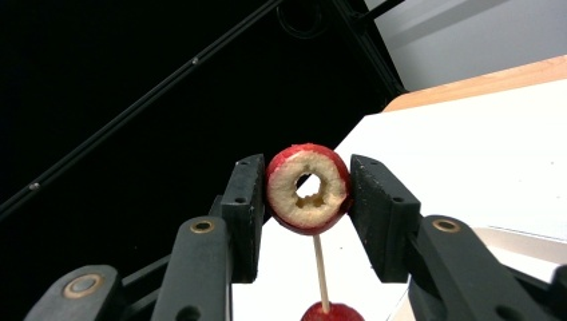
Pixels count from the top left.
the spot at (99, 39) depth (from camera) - 98.1 centimeters.
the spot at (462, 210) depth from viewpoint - 27.4 centimeters.
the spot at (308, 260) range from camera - 36.9 centimeters.
